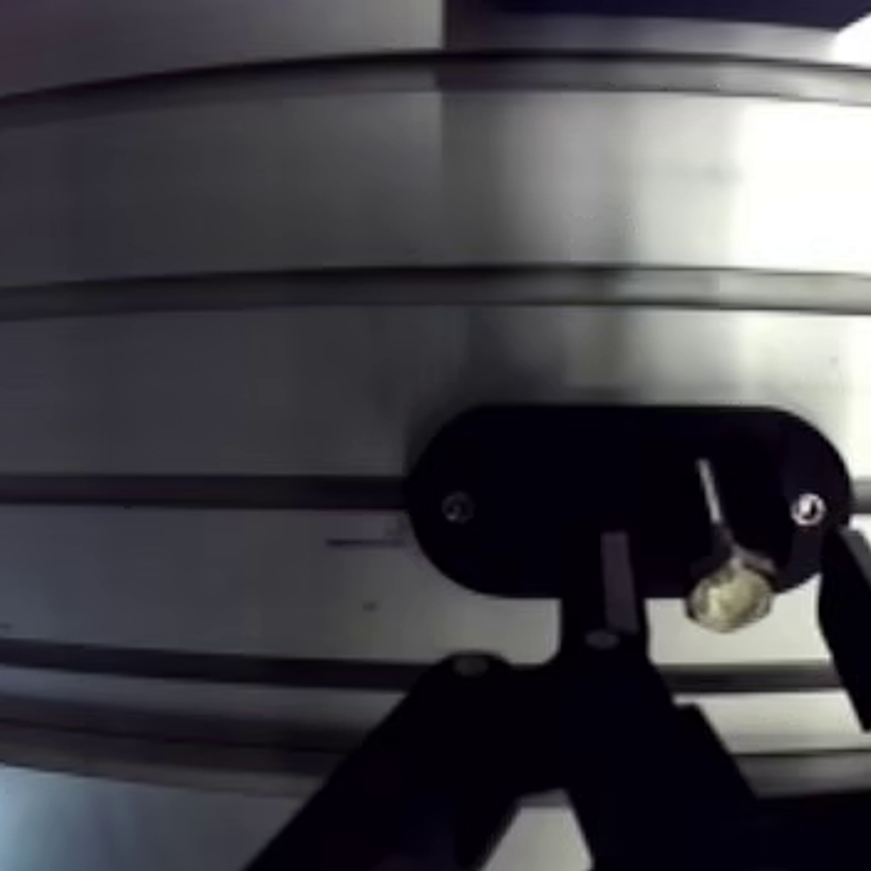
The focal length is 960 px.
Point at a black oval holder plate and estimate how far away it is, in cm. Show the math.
Location: (512, 497)
Endpoints: (405, 501), (852, 501)
Apparent span = 852 - 405 = 447 px
Real span ≈ 10.5 cm
Distance = focal length × real span / apparent span = 960 × 10.5 / 447 = 22.6 cm
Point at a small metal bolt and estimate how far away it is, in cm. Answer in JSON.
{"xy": [723, 586], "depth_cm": 18.2}
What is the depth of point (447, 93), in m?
0.202
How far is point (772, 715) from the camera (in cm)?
24.7
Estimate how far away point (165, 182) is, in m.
0.205
